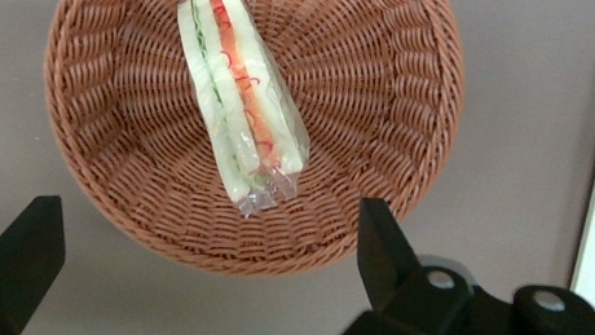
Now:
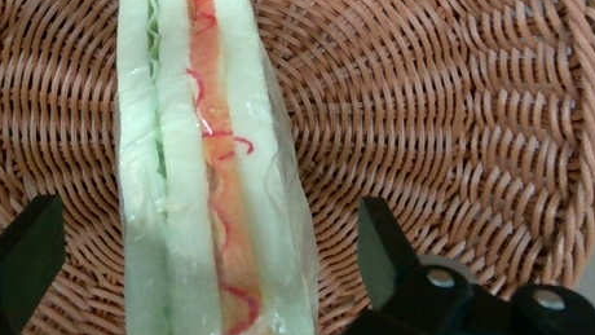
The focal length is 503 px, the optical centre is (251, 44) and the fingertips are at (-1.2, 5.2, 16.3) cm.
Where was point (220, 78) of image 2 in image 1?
[238, 51]
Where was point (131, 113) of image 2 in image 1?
[198, 78]
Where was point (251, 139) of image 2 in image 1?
[258, 77]
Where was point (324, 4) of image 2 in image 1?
[290, 2]
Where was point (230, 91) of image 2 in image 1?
[244, 56]
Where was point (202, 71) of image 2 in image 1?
[228, 50]
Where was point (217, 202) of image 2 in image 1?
[246, 107]
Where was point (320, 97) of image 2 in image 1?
[298, 54]
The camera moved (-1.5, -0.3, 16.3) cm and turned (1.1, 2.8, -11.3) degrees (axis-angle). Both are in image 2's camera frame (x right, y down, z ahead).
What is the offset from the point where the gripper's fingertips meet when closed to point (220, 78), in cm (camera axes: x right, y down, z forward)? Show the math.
In image 1: (238, 51)
Lens distortion: small
Without the rotation = (238, 51) rotated by (-1.1, -2.8, 11.3) degrees = (211, 56)
Parallax in y = 56 - 78 = -22 px
Pixels from centre = 56 - 44 = 12 px
Depth = (focal length * move down - pixels from centre * move ahead) / parallax = (503 * (-0.3) - 12 * 16.3) / (-22) = (-150.9 - 195.6) / (-22) = -346.5 / (-22) = 15.8 cm
Right of the camera = (x - centre x) * depth / focal length = (220 - 251) * 15.8 / 503 = -1.0 cm
Down from the camera = (y - centre y) * depth / focal length = (78 - 44) * 15.8 / 503 = 1.1 cm
Offset = (right, down, depth) - fingertips = (-1.0, 1.1, 15.8) - (-1.2, 5.2, 16.3) = (0.2, -4.1, -0.5) cm
Would the fingertips close on that exact spot? no
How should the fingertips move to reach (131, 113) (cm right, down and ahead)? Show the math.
In image 1: (198, 78)
Lens distortion: small
Without the rotation = (198, 78) rotated by (-1.1, -2.8, 11.3) degrees = (166, 74)
Parallax in y = 74 - 113 = -39 px
Pixels from centre = 74 - 44 = 30 px
Depth = (focal length * move down - pixels from centre * move ahead) / parallax = (503 * (-0.3) - 30 * 16.3) / (-39) = (-150.9 - 489) / (-39) = -639.9 / (-39) = 16.4 cm
Right of the camera = (x - centre x) * depth / focal length = (131 - 251) * 16.4 / 503 = -3.9 cm
Down from the camera = (y - centre y) * depth / focal length = (113 - 44) * 16.4 / 503 = 2.2 cm
Offset = (right, down, depth) - fingertips = (-3.9, 2.2, 16.4) - (-1.2, 5.2, 16.3) = (-2.7, -3.0, 0.1) cm
Would the fingertips close on that exact spot? no
